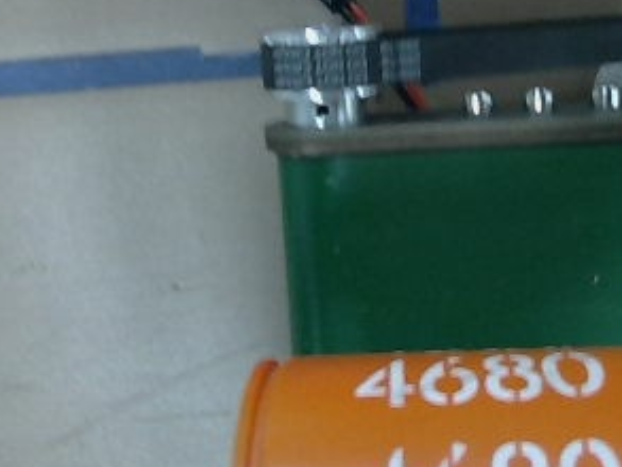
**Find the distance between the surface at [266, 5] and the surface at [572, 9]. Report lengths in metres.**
approximately 0.085 metres

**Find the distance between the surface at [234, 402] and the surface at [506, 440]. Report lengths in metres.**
approximately 0.180 metres

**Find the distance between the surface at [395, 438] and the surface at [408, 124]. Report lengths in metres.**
approximately 0.090 metres

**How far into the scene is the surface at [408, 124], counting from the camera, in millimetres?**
approximately 209 millimetres

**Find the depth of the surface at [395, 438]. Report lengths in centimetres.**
approximately 13.5 centimetres

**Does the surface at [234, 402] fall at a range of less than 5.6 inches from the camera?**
nope

